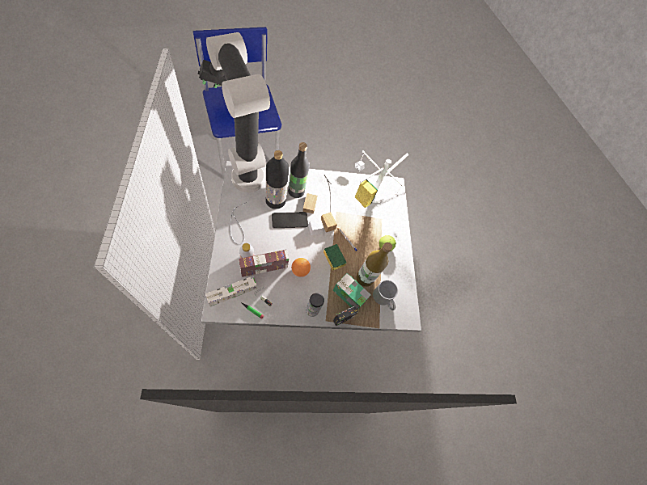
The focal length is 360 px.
**Which lies at a shorter distance from the camera: point (183, 246) or point (315, 302)?**
point (315, 302)

**Please report the distance between the lens and the phone near (289, 220). Give it in m.**
about 1.52 metres

**Work out how far point (364, 276) is from the camera's viewpoint. Give it in m.**
about 1.37 metres

**What's farther from the viewpoint: point (215, 181) or the mug near (387, 292)?**
point (215, 181)

